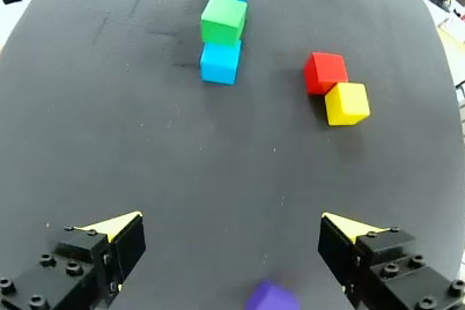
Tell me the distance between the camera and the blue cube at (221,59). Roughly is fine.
20 centimetres
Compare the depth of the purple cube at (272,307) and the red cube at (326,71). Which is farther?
the red cube
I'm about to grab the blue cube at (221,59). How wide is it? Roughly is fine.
3 centimetres
